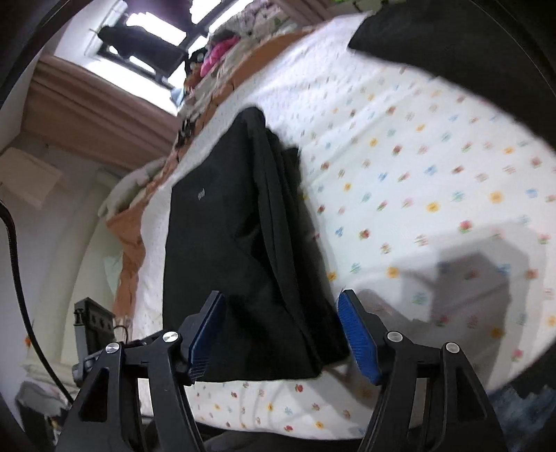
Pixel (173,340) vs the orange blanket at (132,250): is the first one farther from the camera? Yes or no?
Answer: No
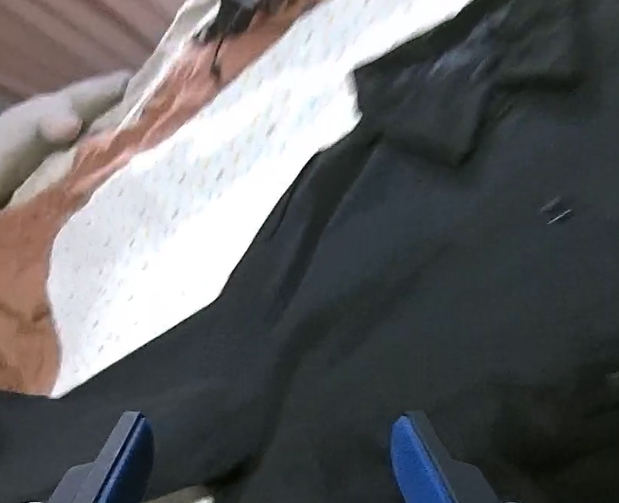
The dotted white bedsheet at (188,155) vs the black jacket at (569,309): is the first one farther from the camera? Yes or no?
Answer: Yes
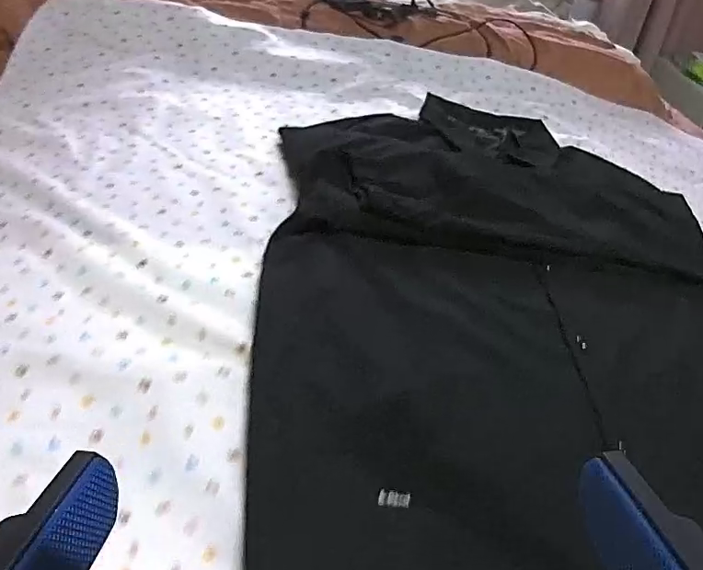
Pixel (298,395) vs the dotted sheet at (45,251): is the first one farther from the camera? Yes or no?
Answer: No
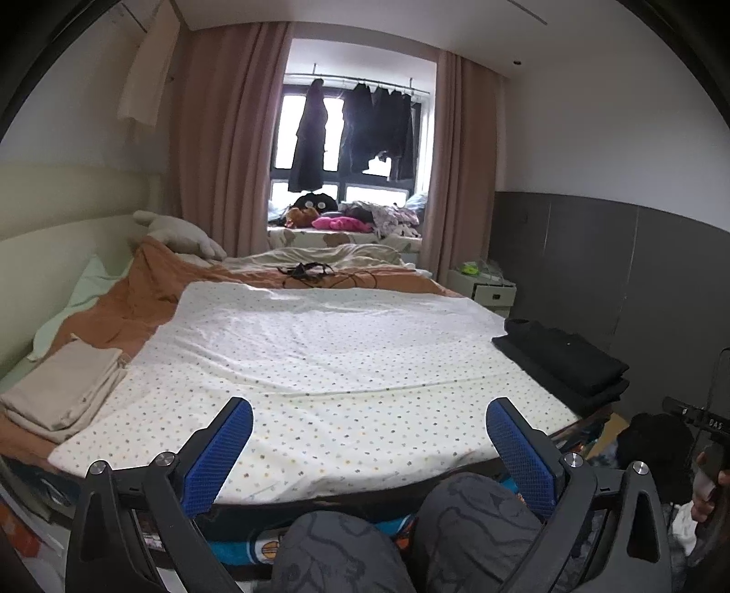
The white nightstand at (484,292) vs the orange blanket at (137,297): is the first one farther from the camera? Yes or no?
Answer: Yes
